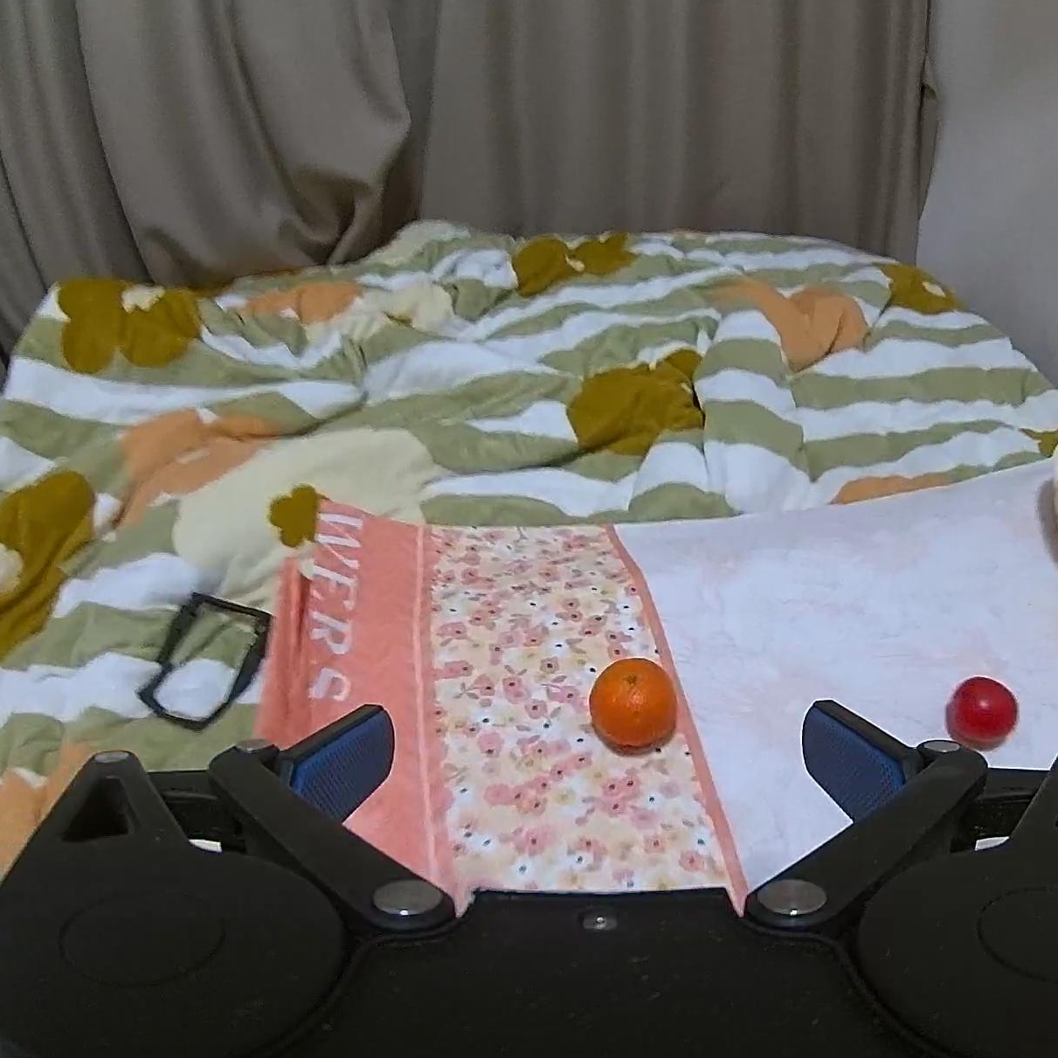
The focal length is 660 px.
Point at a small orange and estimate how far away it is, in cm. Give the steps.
Pixel: (632, 701)
Edge pixels: (625, 658), (641, 753)
Span in pixels = √((641 − 625)² + (753 − 658)²) = 96 px
True span ≈ 4.0 cm
Depth = focal length × true span ÷ span in pixels = 660 × 4.0 ÷ 96 = 27.5 cm
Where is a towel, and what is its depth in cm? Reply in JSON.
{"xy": [819, 599], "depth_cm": 31.9}
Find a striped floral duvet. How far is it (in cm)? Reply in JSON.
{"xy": [444, 389], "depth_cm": 76.2}
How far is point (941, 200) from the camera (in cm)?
110.9
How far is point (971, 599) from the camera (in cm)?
31.7
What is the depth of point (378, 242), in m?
1.14
